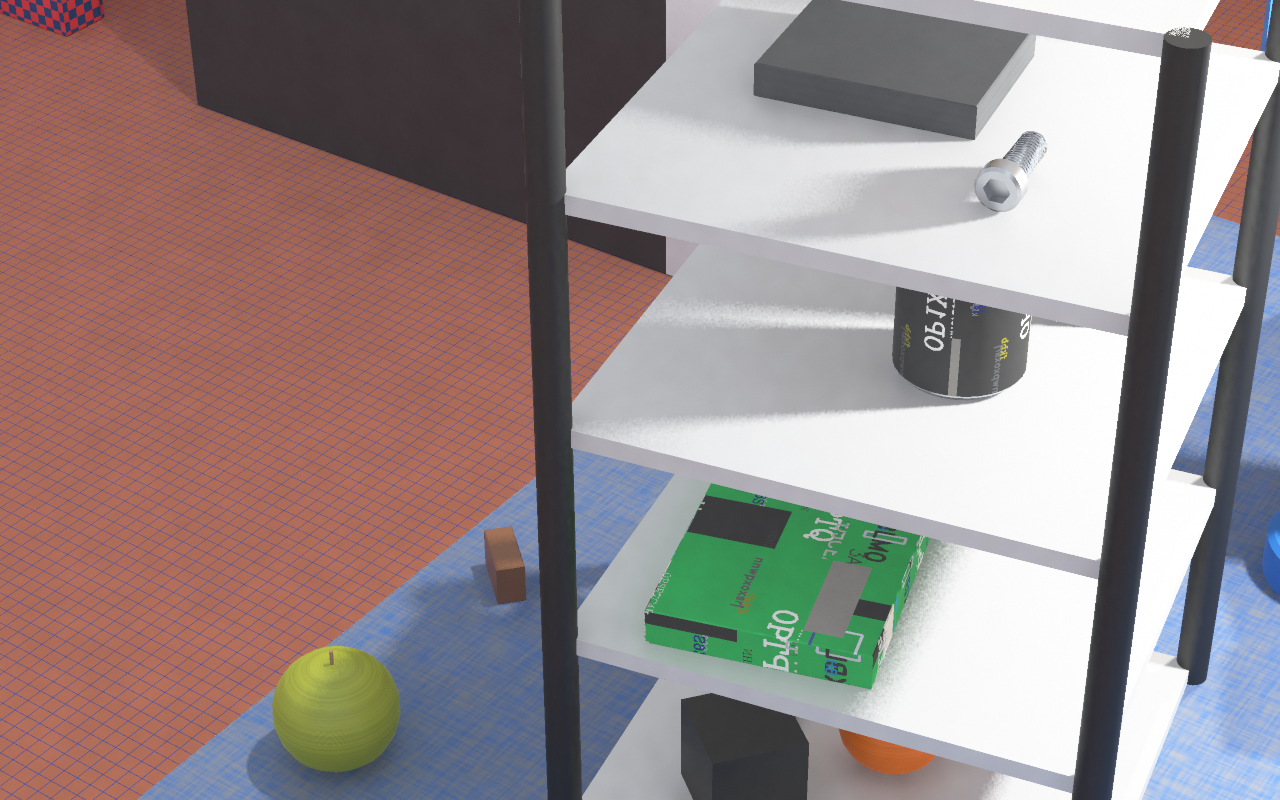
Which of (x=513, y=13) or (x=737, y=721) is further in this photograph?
(x=513, y=13)

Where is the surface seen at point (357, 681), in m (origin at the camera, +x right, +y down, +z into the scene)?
(-0.172, 0.171, 1.557)

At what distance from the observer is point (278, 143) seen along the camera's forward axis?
356.9cm

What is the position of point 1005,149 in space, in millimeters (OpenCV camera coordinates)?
(189, -129, 1323)

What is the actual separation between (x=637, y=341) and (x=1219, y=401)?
36.2 cm

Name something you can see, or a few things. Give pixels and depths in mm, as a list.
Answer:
- bolt (1010,173): 1255 mm
- box (894,66): 1357 mm

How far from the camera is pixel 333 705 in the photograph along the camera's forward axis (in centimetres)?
154.7

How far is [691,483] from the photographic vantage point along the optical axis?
5.163 feet

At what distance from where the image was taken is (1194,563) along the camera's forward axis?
1604 millimetres

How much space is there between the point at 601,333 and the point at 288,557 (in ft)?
1.83

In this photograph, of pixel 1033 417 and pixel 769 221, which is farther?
pixel 1033 417

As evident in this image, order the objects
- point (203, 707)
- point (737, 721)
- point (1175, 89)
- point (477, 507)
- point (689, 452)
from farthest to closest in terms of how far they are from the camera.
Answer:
point (477, 507), point (203, 707), point (737, 721), point (689, 452), point (1175, 89)

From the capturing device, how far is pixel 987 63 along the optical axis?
135.9cm

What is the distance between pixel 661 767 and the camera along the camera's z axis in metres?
1.58

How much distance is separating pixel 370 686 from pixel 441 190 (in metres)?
1.94

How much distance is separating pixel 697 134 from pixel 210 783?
0.54 metres

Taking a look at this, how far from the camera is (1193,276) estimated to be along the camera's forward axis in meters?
1.49

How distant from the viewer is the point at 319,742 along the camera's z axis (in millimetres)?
1550
